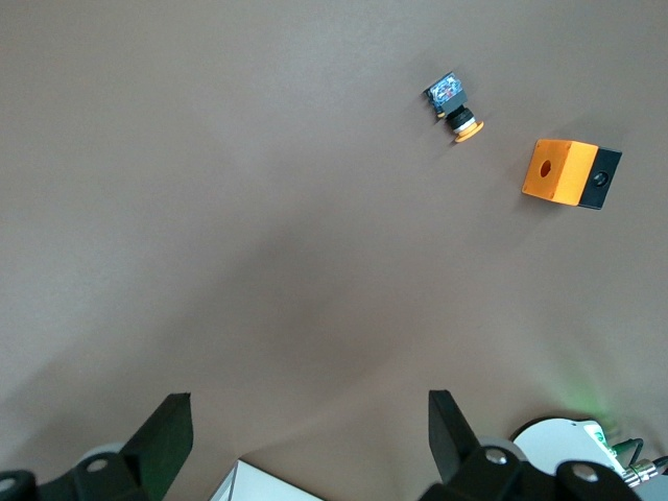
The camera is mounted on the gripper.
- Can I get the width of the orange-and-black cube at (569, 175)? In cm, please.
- Just about 9.5 cm.
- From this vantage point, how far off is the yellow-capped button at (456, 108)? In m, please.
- About 0.483 m.
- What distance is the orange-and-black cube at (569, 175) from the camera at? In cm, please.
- It's roughly 46.8 cm from the lens.
